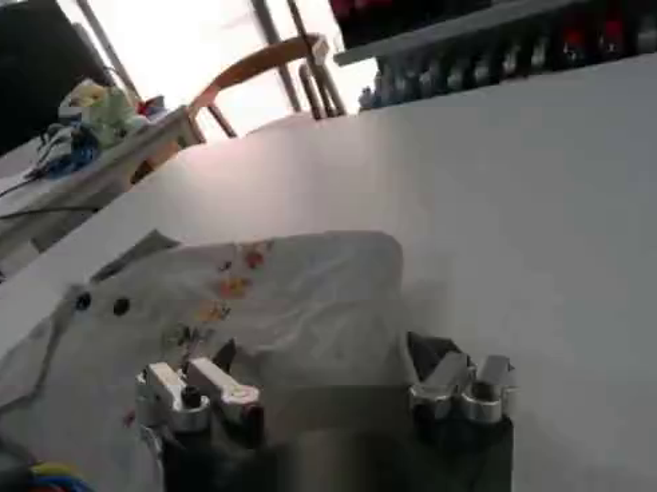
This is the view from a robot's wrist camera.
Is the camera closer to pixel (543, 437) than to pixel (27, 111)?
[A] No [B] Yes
[B] Yes
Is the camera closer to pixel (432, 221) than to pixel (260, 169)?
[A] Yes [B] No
[A] Yes
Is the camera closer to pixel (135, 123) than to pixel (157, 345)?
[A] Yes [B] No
[B] No
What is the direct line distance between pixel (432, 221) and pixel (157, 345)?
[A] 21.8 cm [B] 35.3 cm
[A] 21.8 cm
